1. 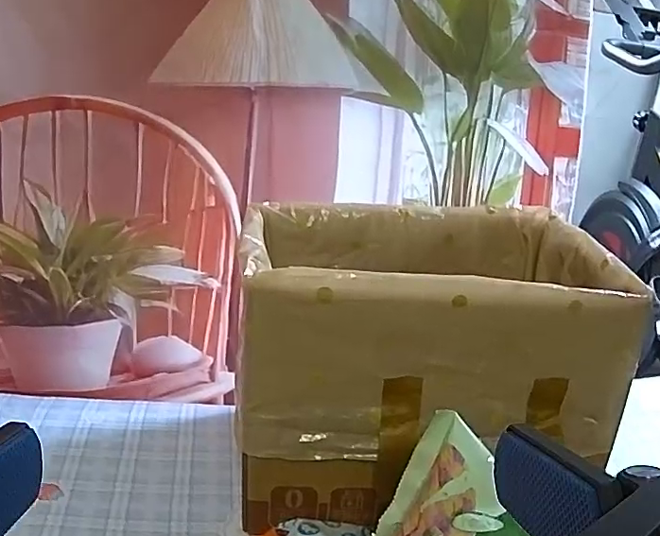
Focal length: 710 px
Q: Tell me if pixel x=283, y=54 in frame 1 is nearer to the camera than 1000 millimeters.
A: Yes
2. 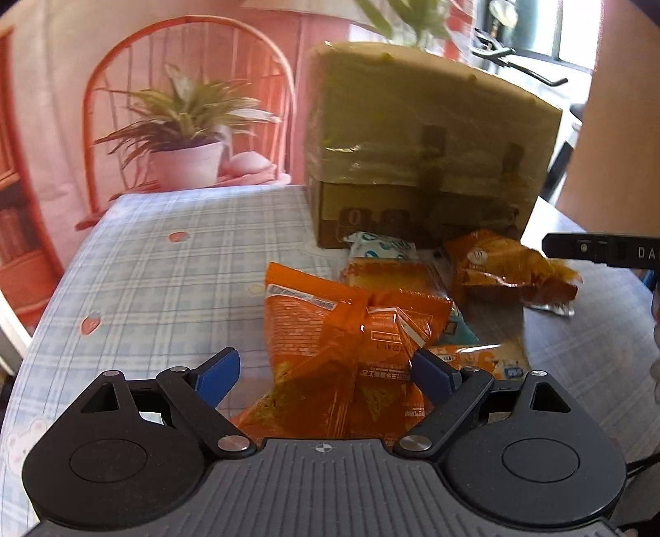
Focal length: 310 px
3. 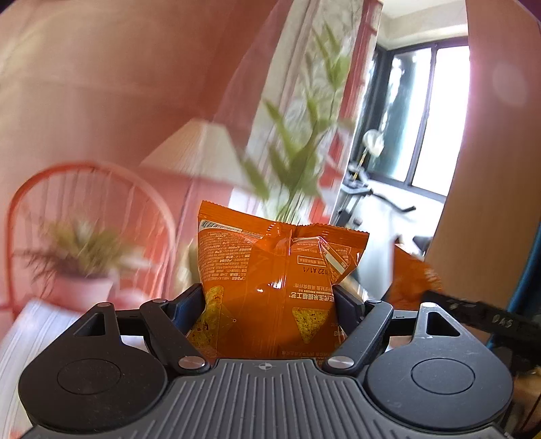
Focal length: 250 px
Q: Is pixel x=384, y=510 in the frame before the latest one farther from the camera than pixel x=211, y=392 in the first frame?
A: No
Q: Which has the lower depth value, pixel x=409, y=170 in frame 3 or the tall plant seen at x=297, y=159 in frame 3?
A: tall plant seen at x=297, y=159 in frame 3
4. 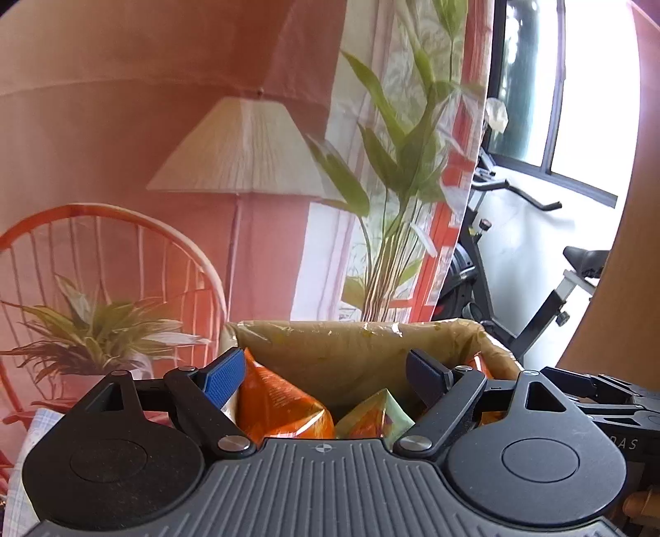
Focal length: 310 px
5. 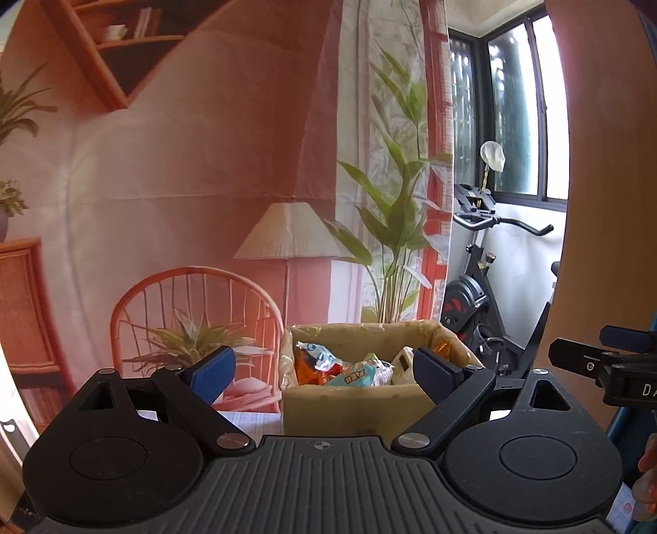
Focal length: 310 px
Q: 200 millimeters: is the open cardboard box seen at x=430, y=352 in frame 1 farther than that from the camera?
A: Yes
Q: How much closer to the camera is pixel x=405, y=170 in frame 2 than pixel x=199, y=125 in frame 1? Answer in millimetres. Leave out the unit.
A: 444
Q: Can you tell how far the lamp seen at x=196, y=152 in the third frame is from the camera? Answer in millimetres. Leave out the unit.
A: 492
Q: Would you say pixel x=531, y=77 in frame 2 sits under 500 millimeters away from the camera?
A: No
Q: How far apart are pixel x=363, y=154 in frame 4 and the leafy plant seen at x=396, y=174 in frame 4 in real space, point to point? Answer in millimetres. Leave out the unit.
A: 76
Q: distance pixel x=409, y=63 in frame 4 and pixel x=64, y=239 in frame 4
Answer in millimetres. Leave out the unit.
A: 546
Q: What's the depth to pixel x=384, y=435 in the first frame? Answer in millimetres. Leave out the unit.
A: 486
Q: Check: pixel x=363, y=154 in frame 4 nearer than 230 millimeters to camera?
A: No
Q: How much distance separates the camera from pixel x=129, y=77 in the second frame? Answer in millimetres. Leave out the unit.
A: 347
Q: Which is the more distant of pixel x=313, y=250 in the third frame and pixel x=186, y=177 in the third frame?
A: pixel x=186, y=177 in the third frame
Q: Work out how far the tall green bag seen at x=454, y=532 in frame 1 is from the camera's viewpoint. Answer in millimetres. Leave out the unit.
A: 334
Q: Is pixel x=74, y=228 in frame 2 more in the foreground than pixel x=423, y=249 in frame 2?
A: No
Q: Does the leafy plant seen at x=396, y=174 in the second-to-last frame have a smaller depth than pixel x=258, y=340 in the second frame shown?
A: No
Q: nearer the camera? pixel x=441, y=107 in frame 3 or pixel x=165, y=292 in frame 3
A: pixel x=165, y=292 in frame 3
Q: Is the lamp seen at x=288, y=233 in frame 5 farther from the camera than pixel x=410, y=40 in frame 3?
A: No
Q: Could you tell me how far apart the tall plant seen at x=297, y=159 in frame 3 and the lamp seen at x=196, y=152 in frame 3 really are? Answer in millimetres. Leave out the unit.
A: 278
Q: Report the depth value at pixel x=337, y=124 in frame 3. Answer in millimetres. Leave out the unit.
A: 690
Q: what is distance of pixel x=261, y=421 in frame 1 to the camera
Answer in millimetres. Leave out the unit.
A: 482
